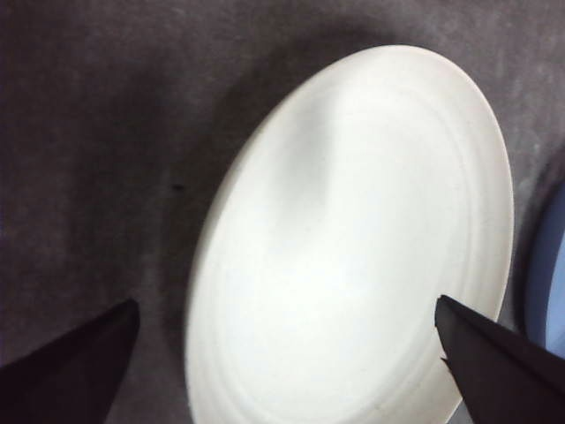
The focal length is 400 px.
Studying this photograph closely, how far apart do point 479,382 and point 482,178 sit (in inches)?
5.98

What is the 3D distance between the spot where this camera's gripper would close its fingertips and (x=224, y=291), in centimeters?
3.8

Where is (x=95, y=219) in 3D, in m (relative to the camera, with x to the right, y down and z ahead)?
(-0.061, 0.002, 0.126)

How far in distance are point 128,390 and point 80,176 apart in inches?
2.99

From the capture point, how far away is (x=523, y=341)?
3.61 inches

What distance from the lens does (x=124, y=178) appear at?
0.425 feet

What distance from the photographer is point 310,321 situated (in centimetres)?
18.4

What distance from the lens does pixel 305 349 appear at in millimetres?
185

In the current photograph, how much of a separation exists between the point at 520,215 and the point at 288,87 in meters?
0.225

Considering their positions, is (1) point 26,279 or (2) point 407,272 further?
(2) point 407,272

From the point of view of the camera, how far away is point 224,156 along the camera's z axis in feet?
0.487

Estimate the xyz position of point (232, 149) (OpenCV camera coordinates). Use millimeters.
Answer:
(-21, -23, 150)

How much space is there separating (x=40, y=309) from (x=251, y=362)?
0.266 feet

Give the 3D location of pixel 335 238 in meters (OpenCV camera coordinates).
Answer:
(0.021, 0.012, 0.186)

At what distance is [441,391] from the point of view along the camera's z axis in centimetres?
22.7

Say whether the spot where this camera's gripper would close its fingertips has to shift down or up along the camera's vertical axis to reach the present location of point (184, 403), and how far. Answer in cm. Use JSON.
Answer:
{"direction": "down", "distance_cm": 4.3}

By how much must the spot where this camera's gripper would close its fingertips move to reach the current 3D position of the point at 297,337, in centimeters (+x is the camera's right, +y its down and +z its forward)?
(0.2, 2.7, 5.7)

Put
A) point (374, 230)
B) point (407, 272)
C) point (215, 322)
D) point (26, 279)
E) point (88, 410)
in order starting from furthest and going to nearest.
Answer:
point (407, 272) → point (374, 230) → point (215, 322) → point (26, 279) → point (88, 410)

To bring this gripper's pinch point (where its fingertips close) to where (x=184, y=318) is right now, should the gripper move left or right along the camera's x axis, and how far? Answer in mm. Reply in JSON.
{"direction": "left", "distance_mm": 40}

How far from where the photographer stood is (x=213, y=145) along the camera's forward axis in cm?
14.5

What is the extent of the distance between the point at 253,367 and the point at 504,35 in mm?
243

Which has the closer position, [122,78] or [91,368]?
[91,368]

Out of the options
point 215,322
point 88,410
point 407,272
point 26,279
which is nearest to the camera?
point 88,410

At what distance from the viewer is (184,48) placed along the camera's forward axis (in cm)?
13.5

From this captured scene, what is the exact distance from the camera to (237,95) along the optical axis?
0.148 m

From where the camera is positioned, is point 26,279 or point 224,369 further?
point 224,369

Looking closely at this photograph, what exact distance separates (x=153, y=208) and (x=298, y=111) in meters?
0.061
